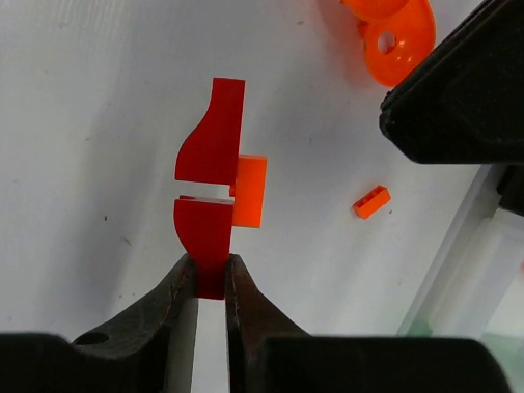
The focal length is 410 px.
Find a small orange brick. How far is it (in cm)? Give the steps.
Pixel: (370, 201)
Opposite edges: (355, 215), (388, 188)
Span in the image = √((388 − 355)² + (215 − 188)²) = 43 px
True span ≈ 2.8 cm
Depth = focal length × true span / span in the image = 410 × 2.8 / 43 = 26.7 cm
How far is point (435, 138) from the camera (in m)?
0.080
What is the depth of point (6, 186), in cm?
19.3
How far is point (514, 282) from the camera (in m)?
0.362
